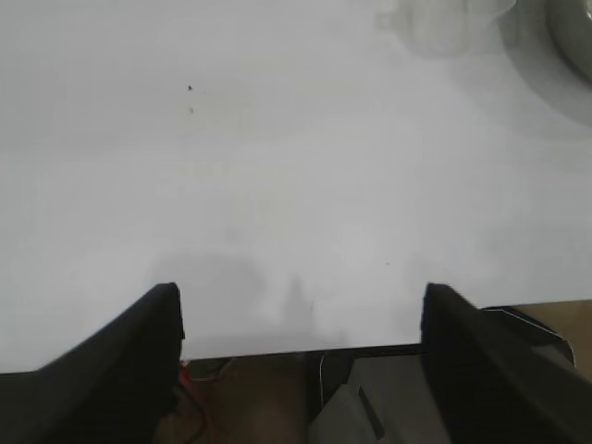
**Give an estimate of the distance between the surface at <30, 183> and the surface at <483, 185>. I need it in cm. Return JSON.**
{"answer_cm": 36.4}

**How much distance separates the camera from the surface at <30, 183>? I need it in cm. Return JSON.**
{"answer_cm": 38.0}

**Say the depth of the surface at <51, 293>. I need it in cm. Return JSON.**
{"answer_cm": 37.0}

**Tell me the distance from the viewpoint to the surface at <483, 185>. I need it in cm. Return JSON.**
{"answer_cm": 39.4}

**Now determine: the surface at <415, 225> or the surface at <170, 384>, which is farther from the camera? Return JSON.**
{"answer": "surface at <415, 225>"}

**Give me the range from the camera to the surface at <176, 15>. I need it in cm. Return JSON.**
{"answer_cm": 40.3}

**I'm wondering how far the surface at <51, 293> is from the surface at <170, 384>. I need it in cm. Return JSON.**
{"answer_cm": 30.1}

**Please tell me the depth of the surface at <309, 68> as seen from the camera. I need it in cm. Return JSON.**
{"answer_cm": 40.1}

